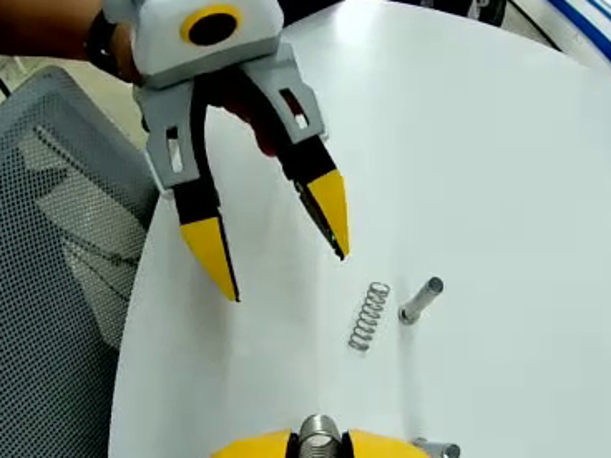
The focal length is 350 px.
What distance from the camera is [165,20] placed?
0.119 m

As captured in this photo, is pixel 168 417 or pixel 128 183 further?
pixel 128 183

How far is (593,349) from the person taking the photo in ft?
0.775

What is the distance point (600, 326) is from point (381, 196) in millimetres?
264

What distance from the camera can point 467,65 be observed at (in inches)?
18.43

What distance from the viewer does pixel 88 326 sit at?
0.793 feet

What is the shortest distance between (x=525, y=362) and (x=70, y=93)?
1.409ft

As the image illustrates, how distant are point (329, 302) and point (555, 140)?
15.86 inches

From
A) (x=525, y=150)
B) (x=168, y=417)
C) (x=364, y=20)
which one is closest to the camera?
(x=168, y=417)

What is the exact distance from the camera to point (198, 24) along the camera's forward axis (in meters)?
0.128

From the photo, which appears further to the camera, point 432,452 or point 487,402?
point 487,402

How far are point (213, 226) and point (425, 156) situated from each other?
253mm

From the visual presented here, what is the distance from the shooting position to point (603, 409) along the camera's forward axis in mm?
204

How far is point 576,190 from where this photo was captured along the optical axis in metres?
0.344

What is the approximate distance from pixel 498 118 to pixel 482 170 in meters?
0.120

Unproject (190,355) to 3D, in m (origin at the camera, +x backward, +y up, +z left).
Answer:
(-0.232, -0.090, 0.085)

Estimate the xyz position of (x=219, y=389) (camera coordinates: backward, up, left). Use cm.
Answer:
(-22.1, -11.0, 6.1)

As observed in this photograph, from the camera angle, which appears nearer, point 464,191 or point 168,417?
point 168,417

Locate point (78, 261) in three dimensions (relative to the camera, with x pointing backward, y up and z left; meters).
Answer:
(-0.244, -0.021, 0.186)

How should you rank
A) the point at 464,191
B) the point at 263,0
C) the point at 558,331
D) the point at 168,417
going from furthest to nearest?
the point at 464,191
the point at 558,331
the point at 168,417
the point at 263,0

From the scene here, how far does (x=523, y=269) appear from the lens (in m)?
0.279

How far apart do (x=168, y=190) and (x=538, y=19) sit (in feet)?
12.515

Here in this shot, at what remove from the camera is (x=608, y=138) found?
42.5 centimetres
